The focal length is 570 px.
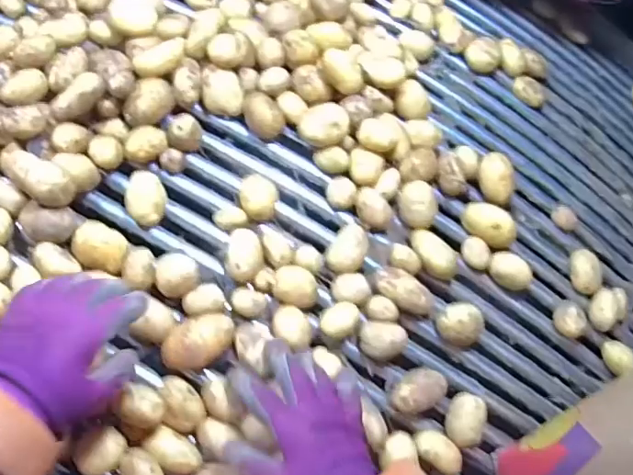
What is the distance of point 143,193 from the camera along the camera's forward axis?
0.52 meters

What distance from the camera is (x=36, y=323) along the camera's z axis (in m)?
0.34

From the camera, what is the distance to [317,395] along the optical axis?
451mm

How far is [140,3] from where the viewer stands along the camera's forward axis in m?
0.56

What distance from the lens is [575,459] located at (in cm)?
44.4

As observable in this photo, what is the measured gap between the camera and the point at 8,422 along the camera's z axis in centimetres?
28.0

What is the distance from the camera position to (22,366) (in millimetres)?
323

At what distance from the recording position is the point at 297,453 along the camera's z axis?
1.305 feet
